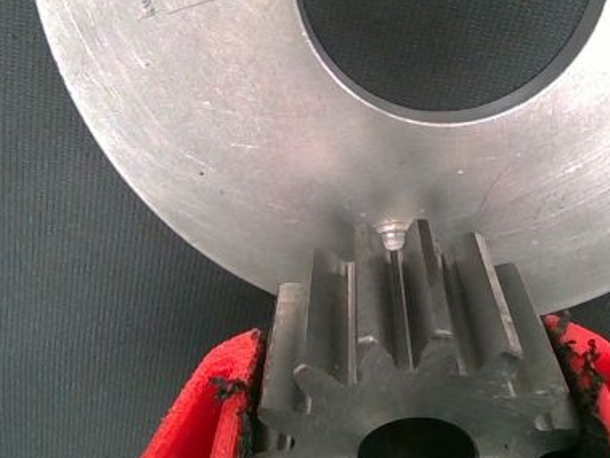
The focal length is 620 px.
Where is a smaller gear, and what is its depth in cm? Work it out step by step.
Location: (414, 434)
Edge pixels: (263, 394), (566, 384)
Span in the image = sqrt((566 - 263)^2 + (394 - 384)^2) = 303 px
Actual span ≈ 3.7 cm
Distance = focal length * actual span / span in the image = 620 * 3.7 / 303 = 7.6 cm
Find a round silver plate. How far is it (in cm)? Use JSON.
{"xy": [211, 121], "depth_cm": 11.2}
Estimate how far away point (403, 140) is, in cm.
11.2
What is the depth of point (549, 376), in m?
0.075
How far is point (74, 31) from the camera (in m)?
0.106
